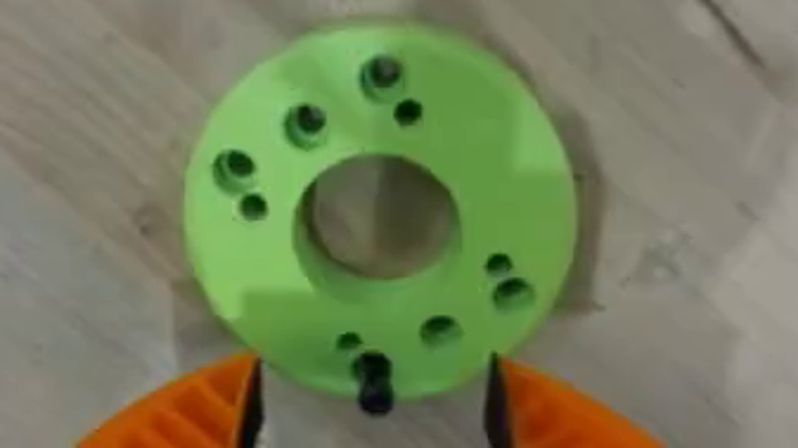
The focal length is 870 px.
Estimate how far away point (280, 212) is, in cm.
19.6
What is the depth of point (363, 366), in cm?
21.3
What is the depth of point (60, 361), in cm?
24.1
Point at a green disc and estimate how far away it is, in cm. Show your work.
Pixel: (380, 88)
Edge pixels: (228, 321), (534, 97)
Size in the image = sqrt((534 - 228)**2 + (321 - 97)**2) = 379 px
Physical size ~ 8.7 cm
Depth = focal length * physical size / size in the image = 870 * 8.7 / 379 = 20.0 cm
